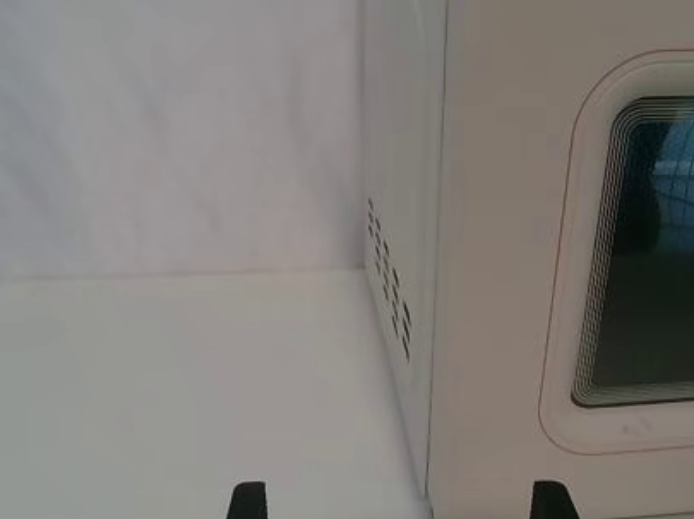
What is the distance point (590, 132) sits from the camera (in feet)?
0.704

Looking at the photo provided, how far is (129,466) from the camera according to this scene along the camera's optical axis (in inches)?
14.02

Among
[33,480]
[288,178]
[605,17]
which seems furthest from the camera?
[288,178]

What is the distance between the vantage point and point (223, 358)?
0.448 m

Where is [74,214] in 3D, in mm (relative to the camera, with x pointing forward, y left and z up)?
(540, 215, 35)

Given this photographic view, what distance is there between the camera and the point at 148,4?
0.478 metres

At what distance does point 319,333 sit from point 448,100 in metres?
0.289

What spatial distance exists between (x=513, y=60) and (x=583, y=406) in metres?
0.142

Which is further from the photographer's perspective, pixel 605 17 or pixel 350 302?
pixel 350 302

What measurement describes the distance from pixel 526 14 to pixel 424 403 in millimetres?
160

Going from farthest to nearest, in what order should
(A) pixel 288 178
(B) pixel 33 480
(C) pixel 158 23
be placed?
(A) pixel 288 178, (C) pixel 158 23, (B) pixel 33 480

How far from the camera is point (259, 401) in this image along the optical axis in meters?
0.407

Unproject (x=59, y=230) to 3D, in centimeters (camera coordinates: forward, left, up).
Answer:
(54.5, 22.9, 2.3)

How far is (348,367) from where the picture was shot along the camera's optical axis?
439 millimetres

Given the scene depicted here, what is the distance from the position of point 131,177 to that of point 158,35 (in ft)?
0.362

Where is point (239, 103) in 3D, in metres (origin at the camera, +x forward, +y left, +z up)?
(0.511, 0.080, 0.116)

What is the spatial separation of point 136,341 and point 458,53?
33.9cm

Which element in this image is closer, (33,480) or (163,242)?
(33,480)

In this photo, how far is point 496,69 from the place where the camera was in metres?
0.203

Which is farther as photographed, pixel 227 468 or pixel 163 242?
pixel 163 242

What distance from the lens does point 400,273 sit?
338mm

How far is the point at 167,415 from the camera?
15.53 inches

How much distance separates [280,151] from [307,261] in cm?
9.6
